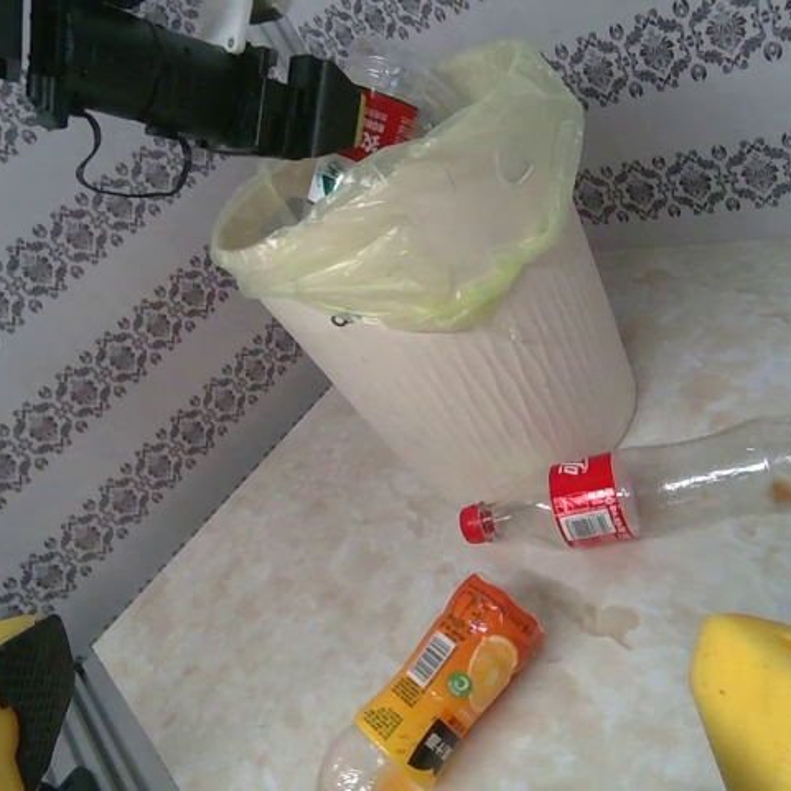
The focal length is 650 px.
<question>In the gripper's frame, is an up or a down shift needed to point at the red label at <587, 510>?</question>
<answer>It's down in the gripper's frame.</answer>
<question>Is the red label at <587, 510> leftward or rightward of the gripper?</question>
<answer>The red label at <587, 510>? right.</answer>
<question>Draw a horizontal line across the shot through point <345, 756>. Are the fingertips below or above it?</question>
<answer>In the shot, the fingertips are above point <345, 756>.</answer>
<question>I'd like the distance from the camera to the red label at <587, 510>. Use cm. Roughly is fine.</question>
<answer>44 cm, roughly.</answer>
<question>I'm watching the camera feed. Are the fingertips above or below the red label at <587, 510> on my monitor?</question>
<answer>The fingertips appear below the red label at <587, 510> in the picture.</answer>
